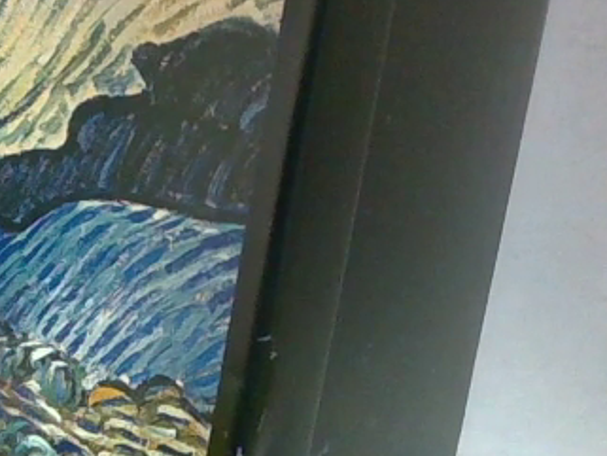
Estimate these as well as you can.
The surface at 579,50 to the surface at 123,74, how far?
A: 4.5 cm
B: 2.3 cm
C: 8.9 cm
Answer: C
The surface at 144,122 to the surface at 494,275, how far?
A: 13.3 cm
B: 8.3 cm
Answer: B
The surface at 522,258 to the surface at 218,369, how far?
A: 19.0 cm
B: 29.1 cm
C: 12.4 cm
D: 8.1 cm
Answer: D
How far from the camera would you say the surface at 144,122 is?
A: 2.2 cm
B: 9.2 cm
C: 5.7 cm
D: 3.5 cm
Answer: B
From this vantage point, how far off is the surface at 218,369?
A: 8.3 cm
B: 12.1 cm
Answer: A
